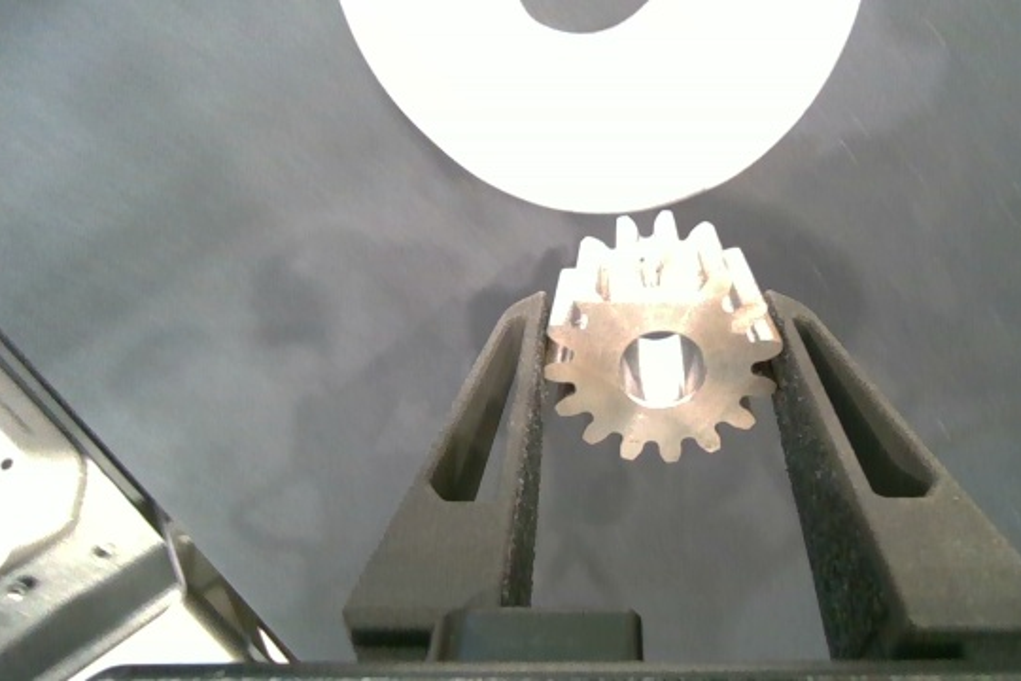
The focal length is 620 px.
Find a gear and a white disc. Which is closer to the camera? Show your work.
Gear: at (660, 388), depth: about 11.4 cm
White disc: at (607, 122), depth: about 17.4 cm
Compare the depths: 11.4 < 17.4
Closer to the camera: gear
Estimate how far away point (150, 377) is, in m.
0.222
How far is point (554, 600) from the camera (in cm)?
23.9
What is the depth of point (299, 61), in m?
0.183
